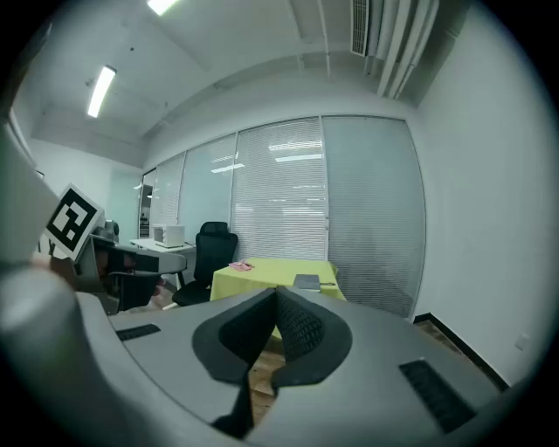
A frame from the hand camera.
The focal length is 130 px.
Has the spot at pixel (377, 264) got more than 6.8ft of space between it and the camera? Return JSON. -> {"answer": false}
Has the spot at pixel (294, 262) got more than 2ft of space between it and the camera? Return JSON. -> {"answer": true}
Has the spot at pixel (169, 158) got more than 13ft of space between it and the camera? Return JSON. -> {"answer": false}
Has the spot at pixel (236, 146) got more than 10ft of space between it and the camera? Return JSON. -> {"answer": false}
